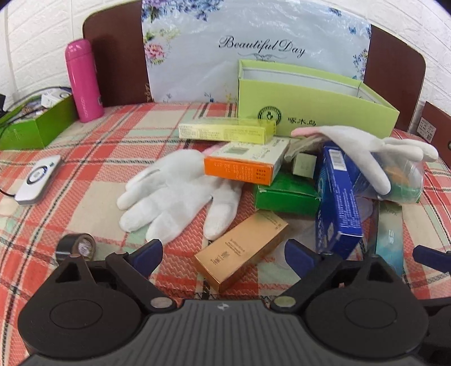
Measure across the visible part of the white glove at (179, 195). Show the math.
True size ≈ 13.2 cm
Edge pixels: (116, 201), (241, 191)
Apparent size = √((241 - 116)² + (201 - 191)²) = 125 px
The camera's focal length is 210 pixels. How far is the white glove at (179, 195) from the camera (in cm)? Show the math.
Depth = focal length · true size / apparent size = 210 · 13.2 / 125 = 22.2 cm
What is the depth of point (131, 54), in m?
0.353
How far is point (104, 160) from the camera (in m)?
0.267
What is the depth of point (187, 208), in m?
0.208
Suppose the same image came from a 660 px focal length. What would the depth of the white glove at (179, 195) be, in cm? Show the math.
Depth = focal length · true size / apparent size = 660 · 13.2 / 125 = 69.7 cm
